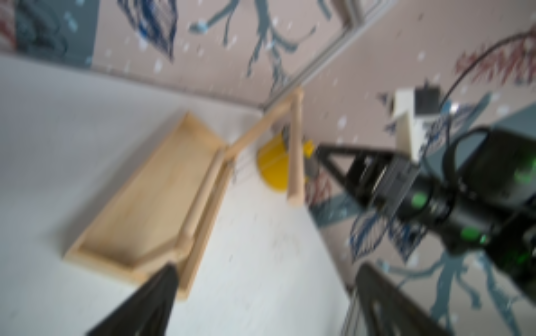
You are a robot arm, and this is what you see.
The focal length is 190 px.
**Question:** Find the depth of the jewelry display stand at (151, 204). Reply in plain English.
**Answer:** I'd say 12.4in.

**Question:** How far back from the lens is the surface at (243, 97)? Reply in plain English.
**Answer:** 27.5in.

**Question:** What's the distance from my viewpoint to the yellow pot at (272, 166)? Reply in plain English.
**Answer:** It's 21.0in away.

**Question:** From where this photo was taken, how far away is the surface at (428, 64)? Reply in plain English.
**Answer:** About 19.5in from the camera.

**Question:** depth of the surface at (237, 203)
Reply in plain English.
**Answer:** Roughly 17.8in from the viewpoint.

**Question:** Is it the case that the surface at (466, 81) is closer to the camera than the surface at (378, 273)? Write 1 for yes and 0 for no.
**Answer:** 0

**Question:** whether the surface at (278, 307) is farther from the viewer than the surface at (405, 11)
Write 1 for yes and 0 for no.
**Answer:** 0

